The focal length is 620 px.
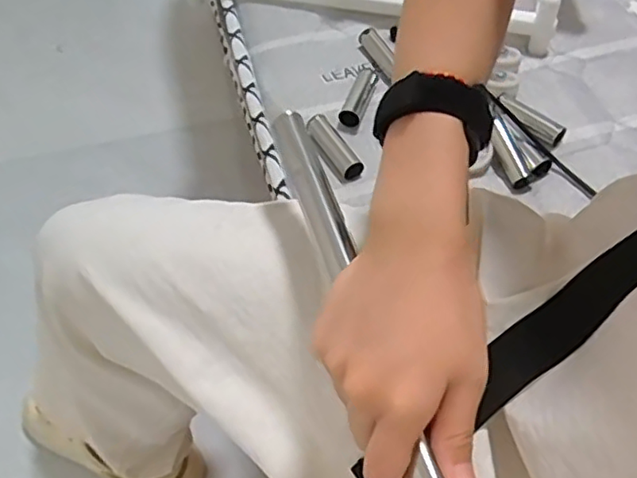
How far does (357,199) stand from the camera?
56.6 cm

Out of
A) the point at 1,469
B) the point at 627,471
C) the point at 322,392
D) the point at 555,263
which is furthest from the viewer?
the point at 1,469

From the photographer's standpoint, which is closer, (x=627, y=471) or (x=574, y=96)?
(x=627, y=471)

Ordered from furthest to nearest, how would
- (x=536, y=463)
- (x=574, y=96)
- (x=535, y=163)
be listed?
(x=574, y=96) > (x=535, y=163) > (x=536, y=463)

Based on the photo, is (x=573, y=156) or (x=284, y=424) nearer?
(x=284, y=424)

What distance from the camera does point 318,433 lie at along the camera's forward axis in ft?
1.339

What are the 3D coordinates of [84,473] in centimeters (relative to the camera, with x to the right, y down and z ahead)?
(-29.4, 29.6, 83.0)

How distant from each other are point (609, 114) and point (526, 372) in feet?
1.282

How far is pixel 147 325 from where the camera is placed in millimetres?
422

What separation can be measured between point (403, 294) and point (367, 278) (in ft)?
0.073

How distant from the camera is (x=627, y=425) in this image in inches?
11.12

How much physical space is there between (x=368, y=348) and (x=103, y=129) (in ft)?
5.639

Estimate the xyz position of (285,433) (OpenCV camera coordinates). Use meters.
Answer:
(-0.020, 0.125, 0.410)

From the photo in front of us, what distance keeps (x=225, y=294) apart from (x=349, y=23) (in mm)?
420

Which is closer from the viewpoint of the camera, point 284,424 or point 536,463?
point 536,463

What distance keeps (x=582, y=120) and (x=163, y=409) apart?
0.499 m

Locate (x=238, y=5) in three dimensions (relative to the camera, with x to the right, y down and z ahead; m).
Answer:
(-0.096, -0.285, 0.744)

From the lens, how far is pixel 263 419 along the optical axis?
412 millimetres

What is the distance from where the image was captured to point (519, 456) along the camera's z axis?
0.329 meters

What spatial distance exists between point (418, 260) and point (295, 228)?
0.507 feet

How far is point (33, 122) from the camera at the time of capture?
1661 mm

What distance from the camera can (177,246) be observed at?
0.434m

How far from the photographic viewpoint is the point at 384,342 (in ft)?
0.912
